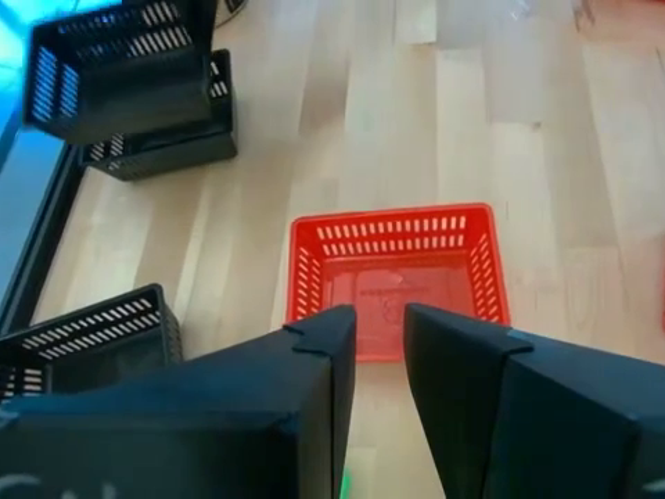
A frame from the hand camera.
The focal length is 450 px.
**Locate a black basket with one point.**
(117, 69)

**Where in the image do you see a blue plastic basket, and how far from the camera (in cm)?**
blue plastic basket not found

